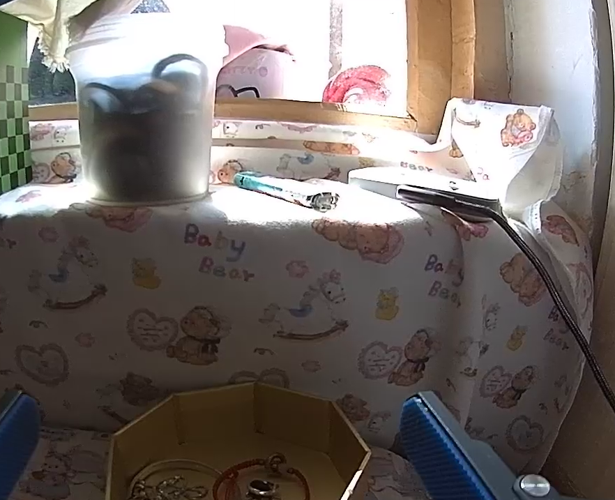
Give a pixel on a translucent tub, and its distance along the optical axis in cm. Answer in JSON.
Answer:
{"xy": [145, 128], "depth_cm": 20.5}

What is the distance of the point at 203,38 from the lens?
206 millimetres

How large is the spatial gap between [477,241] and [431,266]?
0.101 feet

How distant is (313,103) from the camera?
36.1 cm

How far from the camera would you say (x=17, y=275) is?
0.196m

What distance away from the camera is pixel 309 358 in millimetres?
239

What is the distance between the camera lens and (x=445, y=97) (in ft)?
1.224

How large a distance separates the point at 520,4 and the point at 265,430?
1.308 feet

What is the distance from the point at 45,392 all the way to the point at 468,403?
0.262m

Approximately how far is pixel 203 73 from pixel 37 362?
19.6 cm

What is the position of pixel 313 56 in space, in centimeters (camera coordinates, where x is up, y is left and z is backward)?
(20.2, -1.3, -41.6)

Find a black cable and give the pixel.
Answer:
(560, 301)

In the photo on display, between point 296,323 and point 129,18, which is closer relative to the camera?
point 129,18

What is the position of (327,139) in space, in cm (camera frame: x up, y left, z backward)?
(8.4, -1.7, -32.0)

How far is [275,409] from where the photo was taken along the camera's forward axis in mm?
238

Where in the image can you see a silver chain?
(166,498)

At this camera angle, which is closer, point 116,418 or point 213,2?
point 116,418

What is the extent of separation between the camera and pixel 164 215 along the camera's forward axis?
0.204 meters

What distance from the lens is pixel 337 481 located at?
0.207m

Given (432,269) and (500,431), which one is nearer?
(432,269)
